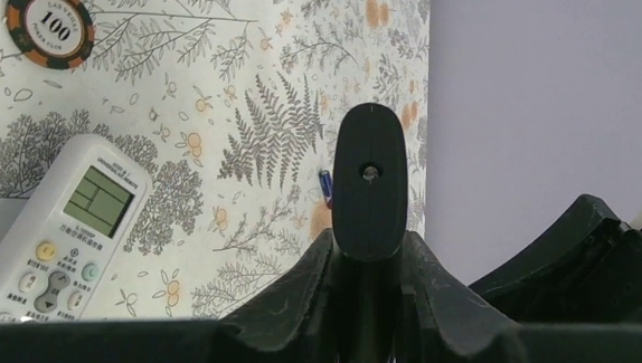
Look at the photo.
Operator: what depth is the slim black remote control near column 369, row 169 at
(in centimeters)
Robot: Around 9.7cm
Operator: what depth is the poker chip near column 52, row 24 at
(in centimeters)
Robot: Around 23.9cm
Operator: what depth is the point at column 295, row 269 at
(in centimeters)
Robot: Around 10.8cm
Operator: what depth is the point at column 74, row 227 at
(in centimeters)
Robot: Around 23.5cm
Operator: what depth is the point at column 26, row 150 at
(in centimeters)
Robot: Around 23.6cm
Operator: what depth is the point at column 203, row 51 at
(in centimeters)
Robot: Around 33.0cm
